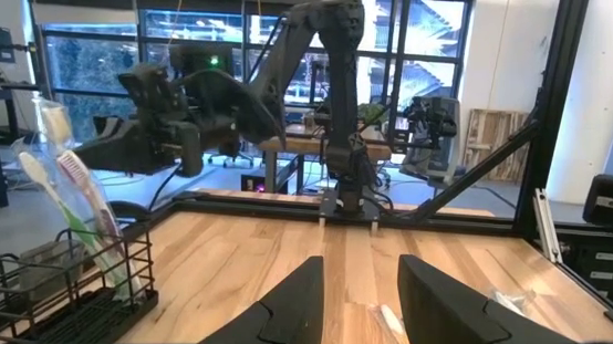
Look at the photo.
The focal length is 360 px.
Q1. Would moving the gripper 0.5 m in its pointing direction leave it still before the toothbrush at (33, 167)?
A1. no

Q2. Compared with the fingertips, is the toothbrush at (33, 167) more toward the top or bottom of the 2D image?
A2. The toothbrush at (33, 167) is nearer the top of the 2D image than the fingertips.

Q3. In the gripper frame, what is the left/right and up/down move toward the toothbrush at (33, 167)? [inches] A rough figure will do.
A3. The sideways and vertical offset from the gripper's axis to the toothbrush at (33, 167) is 12 in to the left and 1 in down.

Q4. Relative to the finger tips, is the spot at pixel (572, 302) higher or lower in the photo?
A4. The spot at pixel (572, 302) is lower in the photo.

